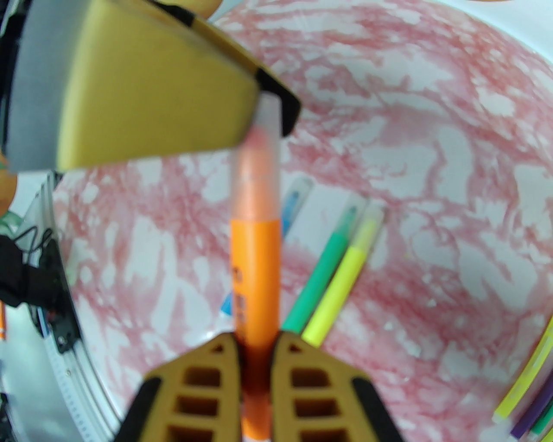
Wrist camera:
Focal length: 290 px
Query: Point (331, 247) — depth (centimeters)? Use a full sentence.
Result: The camera sees point (331, 247) at a depth of 21.0cm.
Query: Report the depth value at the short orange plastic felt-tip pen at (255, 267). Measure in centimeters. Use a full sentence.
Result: From the viewpoint of this photo, the short orange plastic felt-tip pen at (255, 267) is 7.9cm away.
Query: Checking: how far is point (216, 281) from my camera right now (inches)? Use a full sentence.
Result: In camera coordinates, point (216, 281) has a depth of 9.9in.
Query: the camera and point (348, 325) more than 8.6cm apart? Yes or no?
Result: yes
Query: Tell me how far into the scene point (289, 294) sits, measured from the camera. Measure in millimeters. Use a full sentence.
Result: Looking through the camera, point (289, 294) is about 221mm away.
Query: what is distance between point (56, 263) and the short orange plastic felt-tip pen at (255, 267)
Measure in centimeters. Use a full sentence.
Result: Going straight from point (56, 263) to the short orange plastic felt-tip pen at (255, 267) covers 43.4cm.
